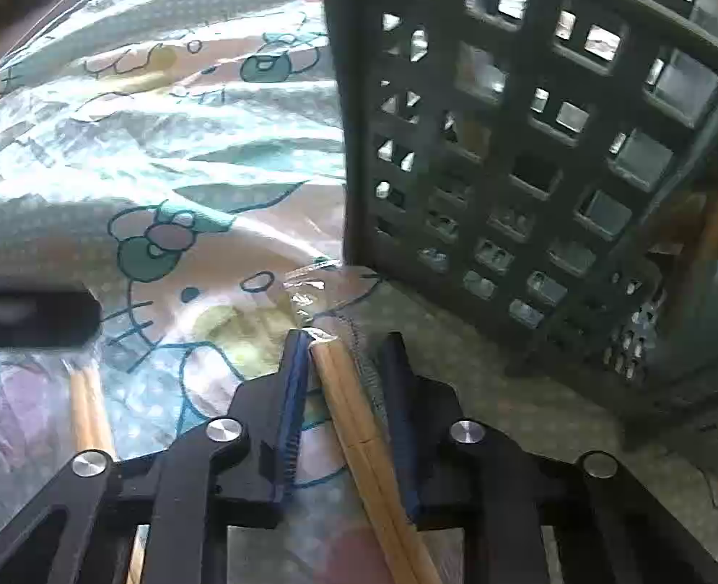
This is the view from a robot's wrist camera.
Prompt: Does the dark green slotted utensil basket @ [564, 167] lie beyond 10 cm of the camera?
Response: no

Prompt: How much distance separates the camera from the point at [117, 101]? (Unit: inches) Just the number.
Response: 7.0

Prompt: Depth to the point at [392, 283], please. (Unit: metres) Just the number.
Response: 0.134

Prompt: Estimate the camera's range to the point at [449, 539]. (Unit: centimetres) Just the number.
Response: 10.4

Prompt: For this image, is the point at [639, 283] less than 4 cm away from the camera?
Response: no

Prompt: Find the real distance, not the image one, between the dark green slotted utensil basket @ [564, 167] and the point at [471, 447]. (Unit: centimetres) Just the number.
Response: 5.2

